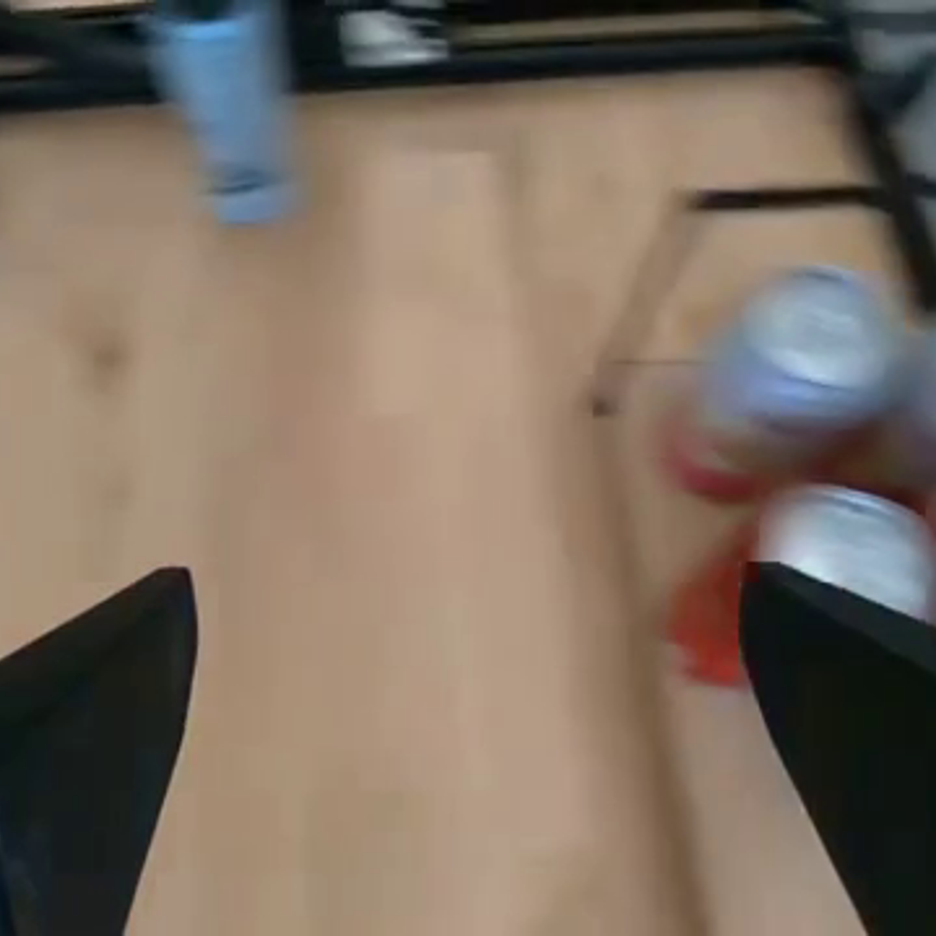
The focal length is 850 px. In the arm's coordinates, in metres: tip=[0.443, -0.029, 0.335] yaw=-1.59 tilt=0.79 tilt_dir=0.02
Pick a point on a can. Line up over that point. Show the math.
Can: at (804, 365)
Going straight down, the gripper lands at: (427, 794)
Offset right in the image ≈ 0.140 m
Offset up in the image ≈ 0.139 m
Image right, in the arm's axes = (cos(yaw), sin(yaw)) = (cos(-1.59), sin(-1.59)) = (-0.019, -1.000)
Image up, in the arm's axes = (-sin(yaw), cos(yaw)) = (1.000, -0.019)
Move = offset right × image right + offset up × image up = 0.140 × (-0.019, -1.000) + 0.139 × (1.000, -0.019) = (0.136, -0.143) m
New position = tip + move = (0.443, -0.029) + (0.136, -0.143) = (0.579, -0.172) m
Length of the move = √(0.136² + (-0.143)²) = 0.197 m
Lined up before moving (within 0.02 m)? 0.197 ≥ 0.02, so no
